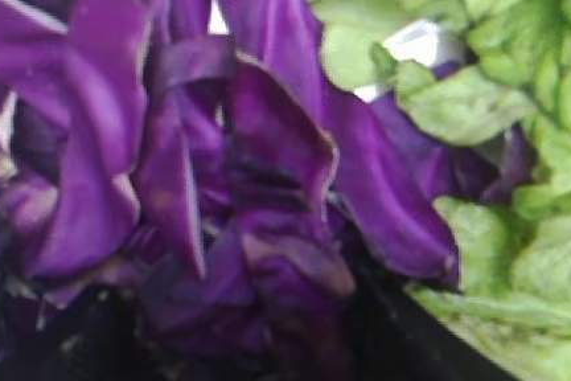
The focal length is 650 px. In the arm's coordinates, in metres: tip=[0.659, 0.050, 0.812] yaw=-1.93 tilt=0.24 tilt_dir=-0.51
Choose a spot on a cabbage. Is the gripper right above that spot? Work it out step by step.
Cabbage: pixel (196, 224)
Where the gripper would land: (243, 330)
Gap right in the picture ≈ -0.008 m
Gap up in the picture ≈ 0.022 m
Picture right, in the arm's axes = (cos(yaw), sin(yaw)) = (cos(-1.93), sin(-1.93)) = (-0.352, -0.936)
Picture up, in the arm's axes = (-sin(yaw), cos(yaw)) = (0.936, -0.352)
Move = gap right * picture right + gap up * picture up = -0.008 * (-0.352, -0.936) + 0.022 * (0.936, -0.352) = (0.023, 0.000) m
New position = tip + move = (0.659, 0.050) + (0.023, 0.000) = (0.682, 0.050) m
Distance to move = sqrt(0.023^2 + 0.000^2) = 0.023 m
Lined up (within 0.02 m)? 0.023 >= 0.02, so no
